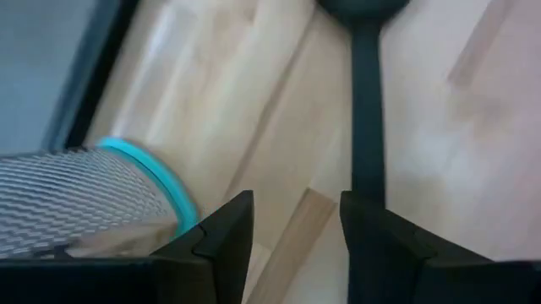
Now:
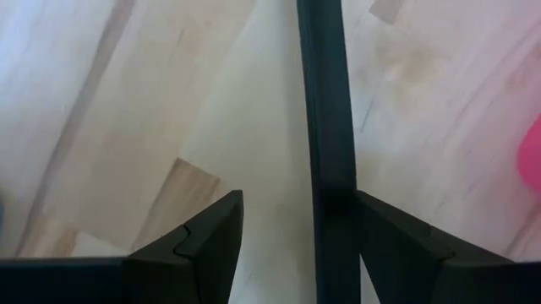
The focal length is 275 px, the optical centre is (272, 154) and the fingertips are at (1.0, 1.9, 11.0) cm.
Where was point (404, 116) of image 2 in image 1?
[478, 159]
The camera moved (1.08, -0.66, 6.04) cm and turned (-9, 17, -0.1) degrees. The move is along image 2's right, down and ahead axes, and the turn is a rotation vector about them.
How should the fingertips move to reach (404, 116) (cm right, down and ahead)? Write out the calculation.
In image 1: (478, 159)
Lens distortion: small, but there's too little parallax to triangulate reliably
Depth ≈ 11.7 cm
Right of the camera = (x − centre x) × depth ÷ focal length = (404 − 272) × 11.7 ÷ 275 = 5.6 cm
Down from the camera = (y − centre y) × depth ÷ focal length = (116 − 154) × 11.7 ÷ 275 = -1.6 cm
From the fingertips = (right, down, depth) − fingertips = (5.6, -1.6, 11.7) − (1.0, 1.9, 11.0) = (4.6, -3.5, 0.7) cm
If I closed now, would that point be between the fingertips? no
